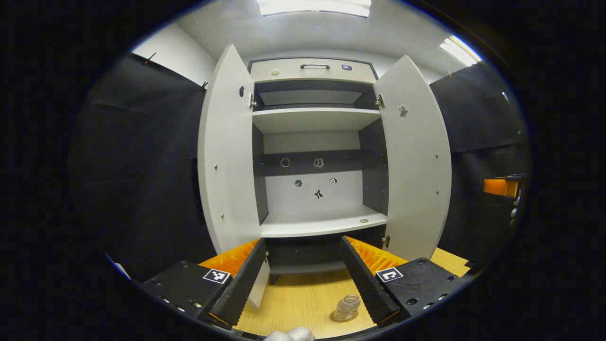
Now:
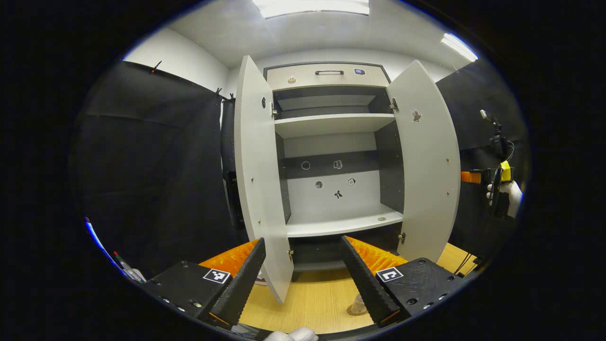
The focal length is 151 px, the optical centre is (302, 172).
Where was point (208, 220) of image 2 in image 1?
[185, 218]
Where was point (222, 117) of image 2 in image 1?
hidden
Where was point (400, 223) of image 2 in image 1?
[384, 225]
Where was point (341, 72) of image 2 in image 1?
[327, 66]
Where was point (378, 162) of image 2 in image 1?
[361, 162]
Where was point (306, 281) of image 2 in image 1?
[284, 284]
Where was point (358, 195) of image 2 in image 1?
[339, 195]
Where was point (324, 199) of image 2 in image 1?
[303, 199]
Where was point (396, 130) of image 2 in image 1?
[381, 128]
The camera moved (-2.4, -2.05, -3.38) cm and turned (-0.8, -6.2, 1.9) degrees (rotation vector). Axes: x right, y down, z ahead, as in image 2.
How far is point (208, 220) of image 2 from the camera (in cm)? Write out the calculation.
Same point in image 1: (185, 218)
Lens distortion: too large to triangulate
Depth by eye ~ 82.7 cm
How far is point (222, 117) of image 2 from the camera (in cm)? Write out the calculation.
Same point in image 1: hidden, so can't triangulate
Depth by eye ~ 103.5 cm
